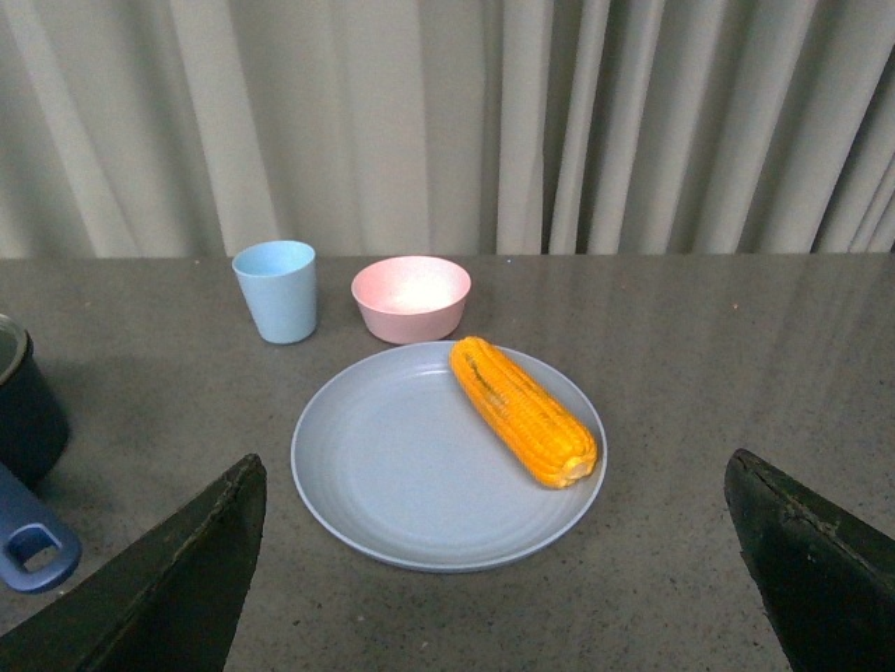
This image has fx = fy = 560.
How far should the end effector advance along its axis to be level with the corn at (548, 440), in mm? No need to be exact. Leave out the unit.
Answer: 217
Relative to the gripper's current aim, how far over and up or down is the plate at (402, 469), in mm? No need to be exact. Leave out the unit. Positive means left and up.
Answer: [42, -215]
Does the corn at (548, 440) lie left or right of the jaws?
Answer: right
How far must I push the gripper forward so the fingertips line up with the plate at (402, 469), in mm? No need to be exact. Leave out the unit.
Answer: 230
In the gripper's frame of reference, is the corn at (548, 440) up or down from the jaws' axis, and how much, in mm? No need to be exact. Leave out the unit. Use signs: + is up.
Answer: -176
